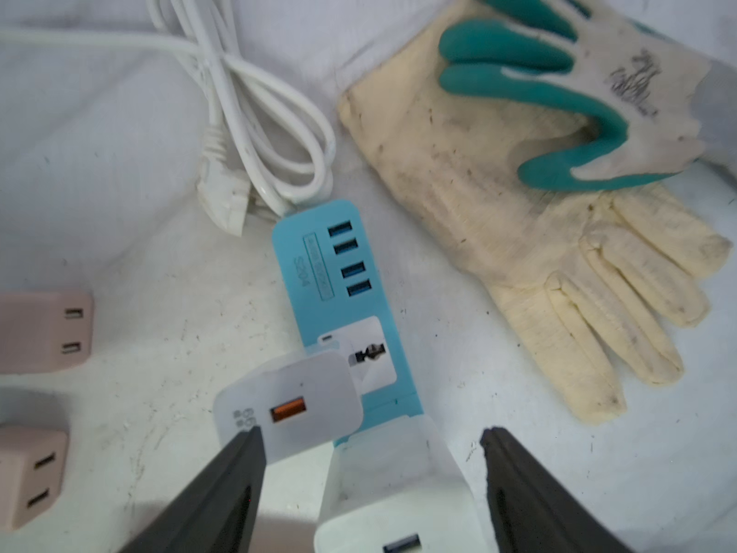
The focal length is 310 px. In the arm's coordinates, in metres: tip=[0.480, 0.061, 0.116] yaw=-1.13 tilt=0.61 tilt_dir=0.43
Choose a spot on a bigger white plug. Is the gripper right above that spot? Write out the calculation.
Bigger white plug: at (396, 502)
Where the gripper would land: (370, 396)
Error right in the image ≈ 0.008 m
Error up in the image ≈ -0.019 m
Image right, in the arm's axes = (cos(yaw), sin(yaw)) = (cos(-1.13), sin(-1.13)) = (0.427, -0.904)
Image up, in the arm's axes = (-sin(yaw), cos(yaw)) = (0.904, 0.427)
Move = error right × image right + error up × image up = 0.008 × (0.427, -0.904) + (-0.019) × (0.904, 0.427) = (-0.014, -0.015) m
Target = tip + move = (0.480, 0.061) + (-0.014, -0.015) = (0.466, 0.046) m
Length of the move = √((-0.014)² + (-0.015)²) = 0.021 m
Lined up (within 0.02 m)? 0.021 ≥ 0.02, so no
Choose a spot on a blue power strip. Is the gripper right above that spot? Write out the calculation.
Blue power strip: at (320, 240)
Where the gripper would land: (370, 396)
Error right in the image ≈ -0.027 m
Error up in the image ≈ 0.076 m
Image right, in the arm's axes = (cos(yaw), sin(yaw)) = (cos(-1.13), sin(-1.13)) = (0.427, -0.904)
Image up, in the arm's axes = (-sin(yaw), cos(yaw)) = (0.904, 0.427)
Move = error right × image right + error up × image up = -0.027 × (0.427, -0.904) + 0.076 × (0.904, 0.427) = (0.057, 0.057) m
Target = tip + move = (0.480, 0.061) + (0.057, 0.057) = (0.537, 0.118) m
Length of the move = √(0.057² + 0.057²) = 0.081 m
Lined up (within 0.02 m)? 0.081 ≥ 0.02, so no
